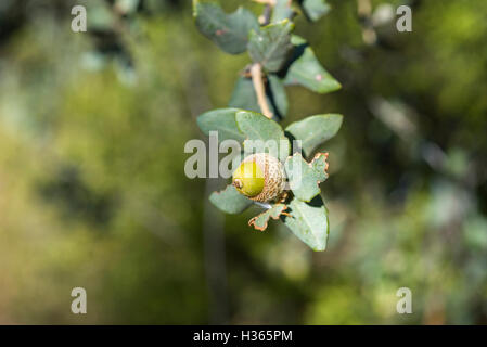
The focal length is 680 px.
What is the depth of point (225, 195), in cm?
24.8
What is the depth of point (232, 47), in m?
0.264
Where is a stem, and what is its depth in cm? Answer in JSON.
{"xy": [260, 89], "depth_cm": 24.9}
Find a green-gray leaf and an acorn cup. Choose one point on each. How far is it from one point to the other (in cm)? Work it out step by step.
Green-gray leaf: pixel (315, 130), depth ≈ 23.8 cm
Acorn cup: pixel (260, 178), depth ≈ 22.8 cm
Offset in the image plane ≈ 2.5 cm
Depth offset = 23.8 − 22.8 = 1.0 cm
Straight-line distance = √(offset in the image plane² + depth offset²) = √(2.5² + 1.0²) = 2.7 cm
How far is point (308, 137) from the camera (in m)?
0.239
